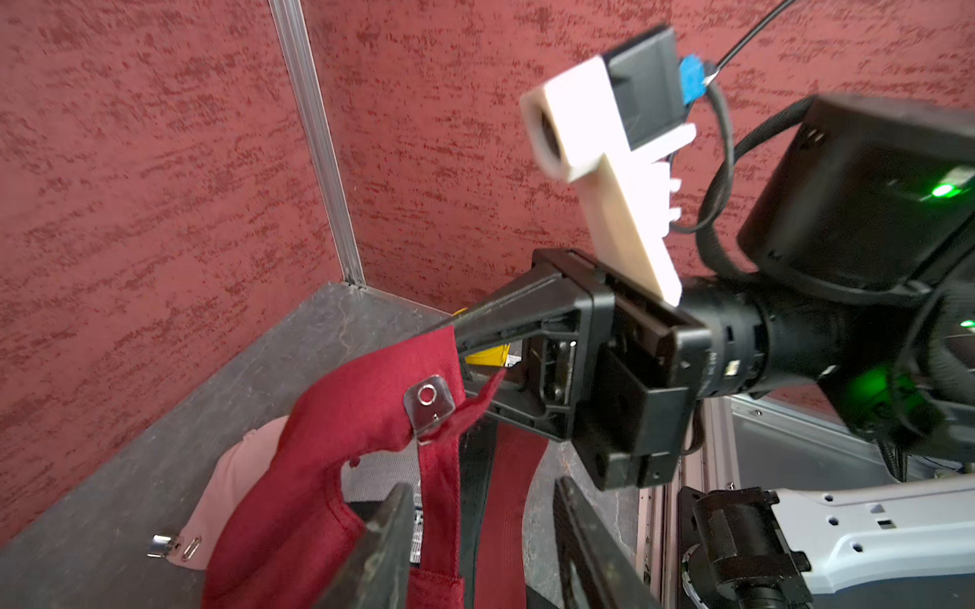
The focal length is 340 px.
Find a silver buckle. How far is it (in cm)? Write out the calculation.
Location: (428, 404)
Edges: (409, 418), (453, 399)
Size in pixels = √((453 - 409)² + (418 - 399)²) = 48 px
Physical size ≈ 1.7 cm
Distance = focal length × physical size / size in pixels = 340 × 1.7 / 48 = 12.0 cm
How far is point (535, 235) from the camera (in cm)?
59.9
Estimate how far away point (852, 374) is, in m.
0.159
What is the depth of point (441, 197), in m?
0.638
